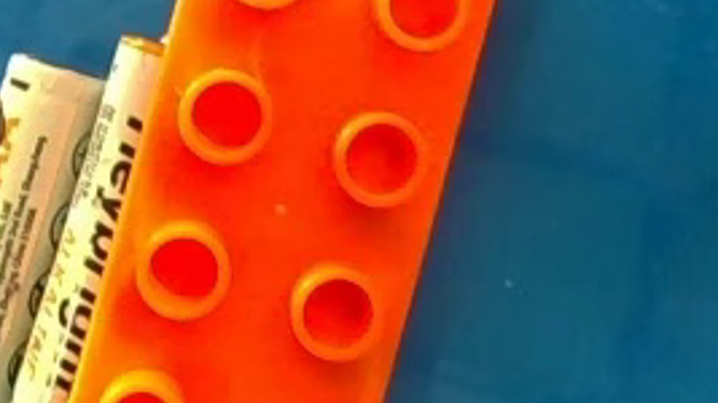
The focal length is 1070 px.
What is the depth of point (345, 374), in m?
0.11
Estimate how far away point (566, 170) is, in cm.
11.1
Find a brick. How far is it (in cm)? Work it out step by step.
Pixel: (286, 194)
Opposite edges: (132, 166), (425, 248)
Size in pixels = √((425 - 132)² + (248 - 166)²) = 304 px
True size ≈ 3.0 cm
Depth = focal length × true size / size in pixels = 1070 × 3.0 / 304 = 10.6 cm
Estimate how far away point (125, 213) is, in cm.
10.6
